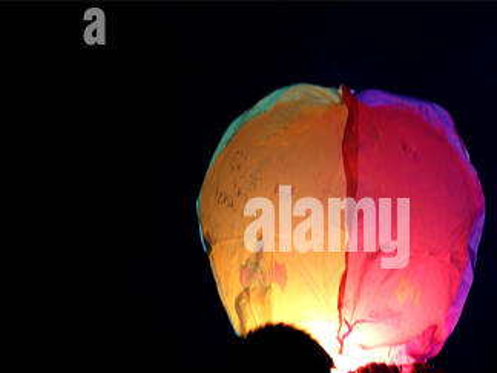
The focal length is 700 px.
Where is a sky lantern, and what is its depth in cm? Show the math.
Location: (345, 223)
Edge pixels: (226, 131), (459, 312)
Apparent span = √((459 - 226)² + (312 - 131)²) = 295 px
Physical span ≈ 65.7 cm
Depth = focal length · physical span / apparent span = 700 · 65.7 / 295 = 155.9 cm
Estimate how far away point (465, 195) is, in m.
1.63
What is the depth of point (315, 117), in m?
1.62
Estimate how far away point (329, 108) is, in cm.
162.7
